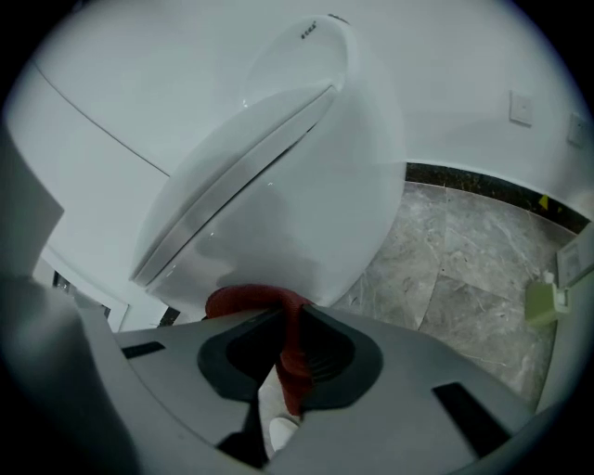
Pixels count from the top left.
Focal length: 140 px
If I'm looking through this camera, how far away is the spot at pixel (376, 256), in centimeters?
41.2
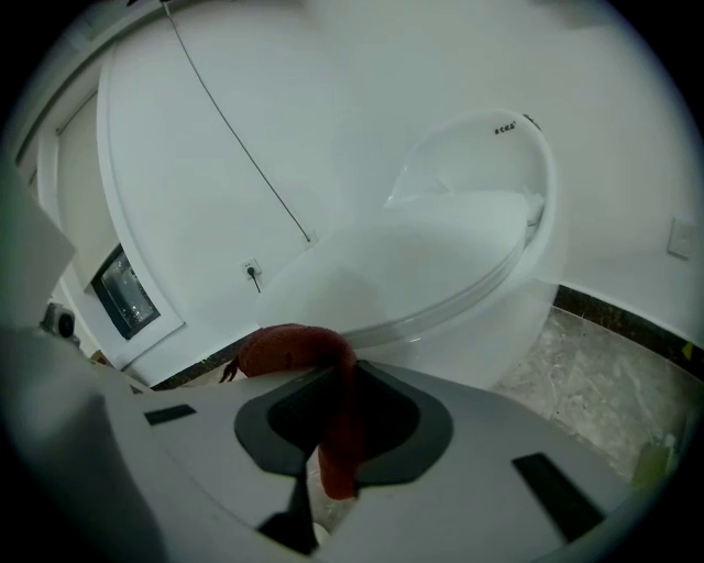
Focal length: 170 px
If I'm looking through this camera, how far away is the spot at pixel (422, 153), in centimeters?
36.1
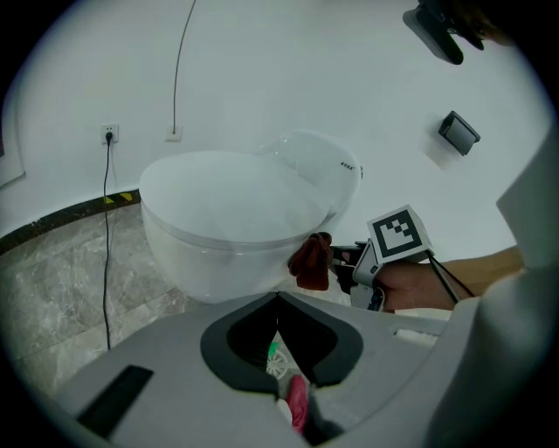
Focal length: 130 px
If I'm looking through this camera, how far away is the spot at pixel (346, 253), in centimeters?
19.7
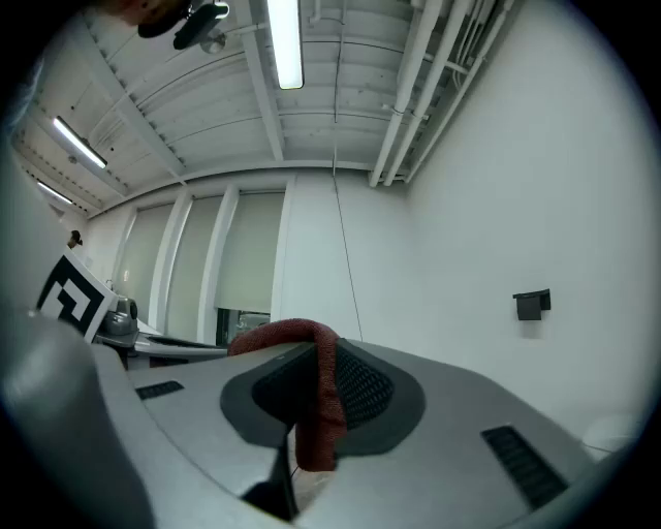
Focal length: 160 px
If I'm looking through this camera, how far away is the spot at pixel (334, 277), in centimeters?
155.8
